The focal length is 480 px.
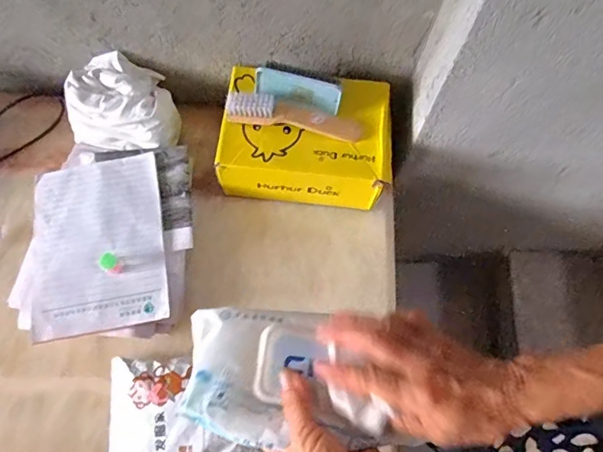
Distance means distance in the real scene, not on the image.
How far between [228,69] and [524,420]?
2.153 ft

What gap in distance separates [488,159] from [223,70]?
464 millimetres

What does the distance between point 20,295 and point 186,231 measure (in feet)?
0.805

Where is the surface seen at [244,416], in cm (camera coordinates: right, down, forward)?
(-4.3, 14.4, 35.9)

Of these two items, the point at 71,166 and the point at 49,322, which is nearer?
the point at 49,322

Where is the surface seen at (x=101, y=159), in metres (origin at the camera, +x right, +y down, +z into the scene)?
(-0.311, -0.104, 0.744)

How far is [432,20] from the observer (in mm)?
656

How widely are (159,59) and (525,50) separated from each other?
53.8cm

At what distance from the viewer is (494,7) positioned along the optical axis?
503 millimetres

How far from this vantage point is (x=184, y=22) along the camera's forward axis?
0.704 metres

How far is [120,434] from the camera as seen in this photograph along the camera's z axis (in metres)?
0.626

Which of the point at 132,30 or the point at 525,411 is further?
the point at 132,30

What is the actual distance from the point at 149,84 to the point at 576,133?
665 millimetres

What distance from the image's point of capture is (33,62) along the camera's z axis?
791 mm

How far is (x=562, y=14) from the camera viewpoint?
511 mm

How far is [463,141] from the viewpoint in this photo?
0.747 metres

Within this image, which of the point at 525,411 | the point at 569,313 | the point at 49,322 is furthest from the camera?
the point at 569,313

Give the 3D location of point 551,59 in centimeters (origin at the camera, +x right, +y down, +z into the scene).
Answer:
(29.8, -19.8, 56.8)

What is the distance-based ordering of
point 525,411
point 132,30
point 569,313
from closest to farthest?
point 525,411
point 132,30
point 569,313

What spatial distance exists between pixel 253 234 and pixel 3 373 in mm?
404

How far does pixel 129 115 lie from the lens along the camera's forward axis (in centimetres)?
73.8

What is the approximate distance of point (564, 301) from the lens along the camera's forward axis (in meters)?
1.123

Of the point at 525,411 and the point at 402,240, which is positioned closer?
the point at 525,411
